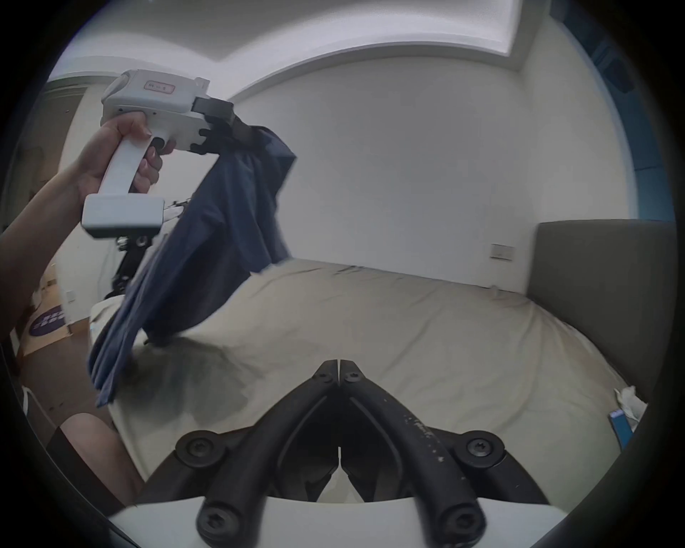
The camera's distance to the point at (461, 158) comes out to 1060mm.
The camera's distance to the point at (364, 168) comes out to 1330mm.
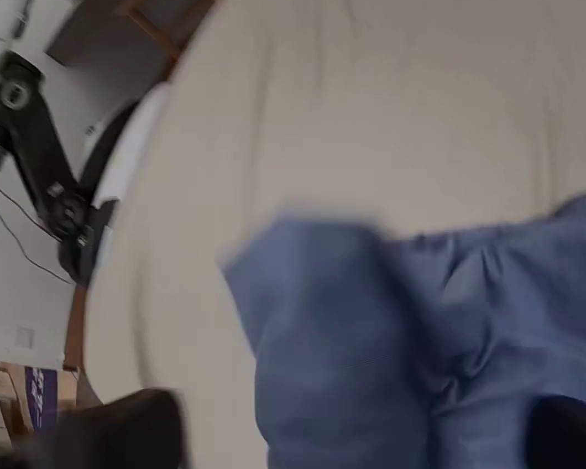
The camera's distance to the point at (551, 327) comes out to 118mm.
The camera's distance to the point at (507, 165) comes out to 161mm.
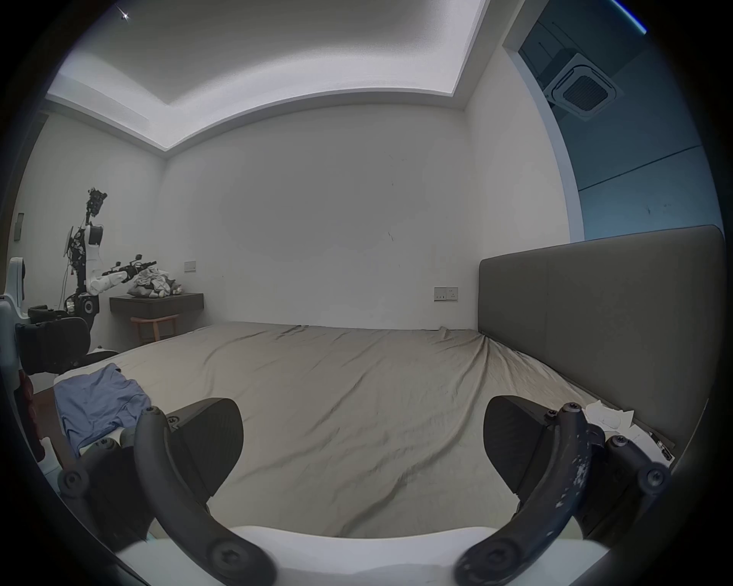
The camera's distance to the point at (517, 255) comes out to 917mm.
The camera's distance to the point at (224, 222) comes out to 1520mm.
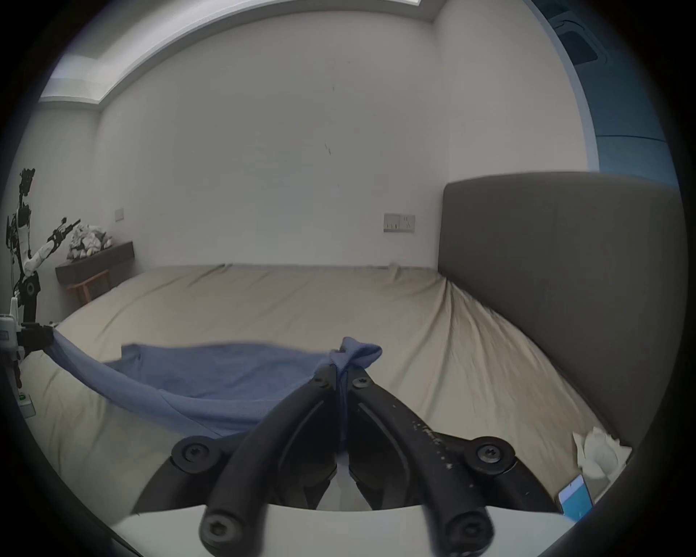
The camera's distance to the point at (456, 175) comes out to 930mm.
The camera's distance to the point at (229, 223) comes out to 1041mm.
